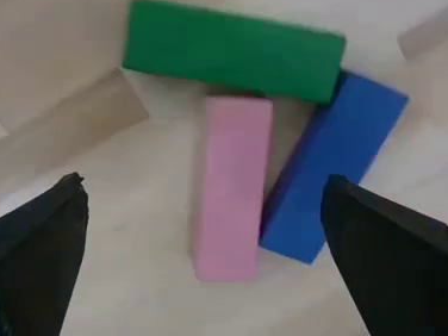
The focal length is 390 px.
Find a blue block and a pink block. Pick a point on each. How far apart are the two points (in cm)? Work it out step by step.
Blue block: pixel (349, 126), depth ≈ 13.8 cm
Pink block: pixel (237, 132), depth ≈ 13.9 cm
Gap across the image ≈ 4.0 cm
Depth gap = 13.9 - 13.8 = 0.1 cm
Total distance = √(gap across the image² + depth gap²) = √(4.0² + 0.1²) = 4.0 cm
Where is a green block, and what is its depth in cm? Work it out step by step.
Pixel: (241, 51)
Edge pixels: (129, 32), (338, 69)
Size in the image = √((338 - 129)² + (69 - 32)²) = 212 px
Real size ≈ 7.2 cm
Distance = focal length · real size / size in the image = 390 · 7.2 / 212 = 13.2 cm
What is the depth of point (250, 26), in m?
0.129
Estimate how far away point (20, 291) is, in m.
0.067
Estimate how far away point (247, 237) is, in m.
0.150
